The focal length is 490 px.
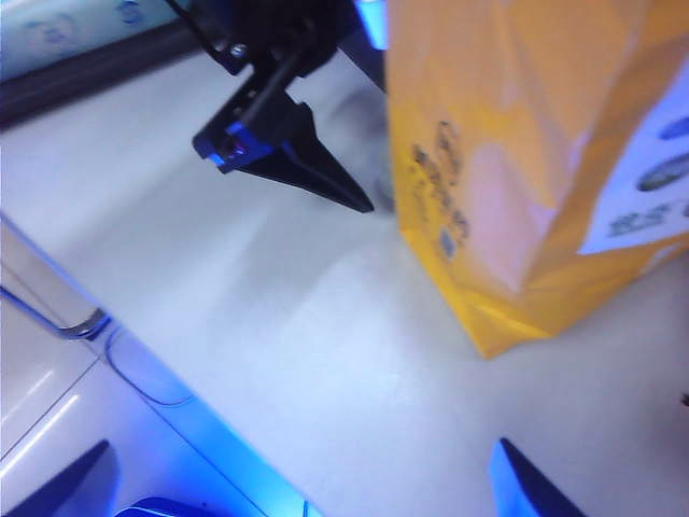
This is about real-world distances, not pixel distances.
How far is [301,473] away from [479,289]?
0.412ft

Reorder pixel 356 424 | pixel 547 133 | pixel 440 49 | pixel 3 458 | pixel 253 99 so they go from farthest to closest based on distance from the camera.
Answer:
pixel 3 458, pixel 356 424, pixel 253 99, pixel 440 49, pixel 547 133

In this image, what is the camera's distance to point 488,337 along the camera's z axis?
0.240 m

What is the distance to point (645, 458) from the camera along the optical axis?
0.739ft

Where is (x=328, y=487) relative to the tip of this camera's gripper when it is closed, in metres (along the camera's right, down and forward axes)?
(-0.002, 0.074, 0.141)

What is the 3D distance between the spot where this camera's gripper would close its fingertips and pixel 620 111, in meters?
0.092

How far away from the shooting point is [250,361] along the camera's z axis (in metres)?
0.272

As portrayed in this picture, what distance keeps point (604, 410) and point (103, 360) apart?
3.684 feet

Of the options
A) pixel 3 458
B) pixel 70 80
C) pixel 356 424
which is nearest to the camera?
pixel 356 424

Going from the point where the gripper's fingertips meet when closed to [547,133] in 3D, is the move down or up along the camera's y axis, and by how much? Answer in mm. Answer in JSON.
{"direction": "up", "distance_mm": 67}

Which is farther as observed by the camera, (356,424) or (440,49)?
(356,424)

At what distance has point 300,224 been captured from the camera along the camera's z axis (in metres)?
0.312

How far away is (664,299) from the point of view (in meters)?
0.258

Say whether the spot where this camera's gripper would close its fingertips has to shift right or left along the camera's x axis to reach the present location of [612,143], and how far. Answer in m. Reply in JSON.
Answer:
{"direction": "right", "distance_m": 0.067}

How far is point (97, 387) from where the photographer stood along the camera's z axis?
1087mm

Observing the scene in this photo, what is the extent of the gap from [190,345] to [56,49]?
0.259 metres

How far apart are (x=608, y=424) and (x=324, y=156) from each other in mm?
193

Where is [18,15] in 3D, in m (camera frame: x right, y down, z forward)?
(-0.237, -0.172, 0.347)

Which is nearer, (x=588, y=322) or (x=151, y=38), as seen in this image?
(x=588, y=322)

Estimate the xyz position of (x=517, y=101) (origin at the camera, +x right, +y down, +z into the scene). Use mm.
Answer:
(42, -39, 125)

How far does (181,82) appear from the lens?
1.285ft

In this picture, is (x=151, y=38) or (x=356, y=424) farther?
(x=151, y=38)

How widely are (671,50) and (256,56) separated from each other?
0.637 ft

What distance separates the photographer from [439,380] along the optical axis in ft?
0.833

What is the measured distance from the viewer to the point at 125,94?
39.3 cm

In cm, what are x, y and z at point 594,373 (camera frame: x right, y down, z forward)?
(12.2, 5.8, 24.6)

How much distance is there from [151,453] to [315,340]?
2.944 feet
